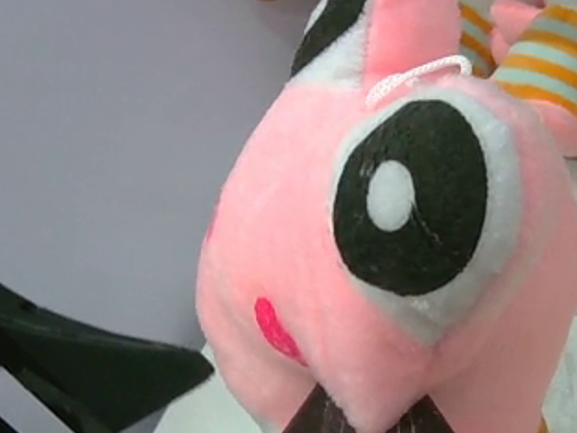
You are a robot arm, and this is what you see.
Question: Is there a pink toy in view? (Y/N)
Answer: Y

